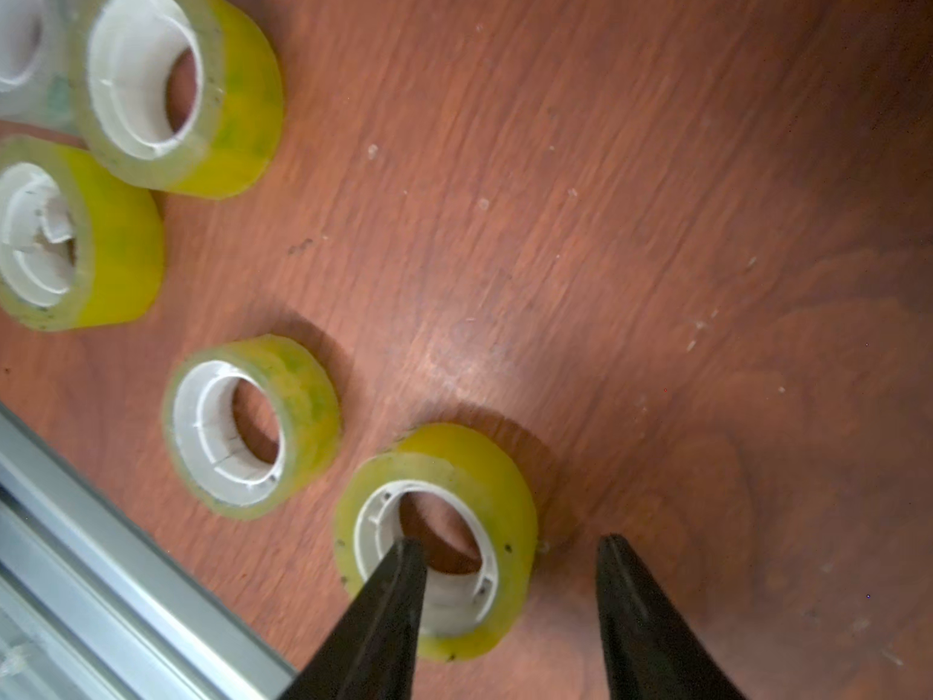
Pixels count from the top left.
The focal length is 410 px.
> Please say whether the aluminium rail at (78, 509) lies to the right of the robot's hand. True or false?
false
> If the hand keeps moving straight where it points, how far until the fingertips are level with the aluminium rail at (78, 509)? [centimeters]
roughly 4 centimeters
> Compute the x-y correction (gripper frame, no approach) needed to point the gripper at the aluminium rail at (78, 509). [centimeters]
16 centimeters left, 3 centimeters down
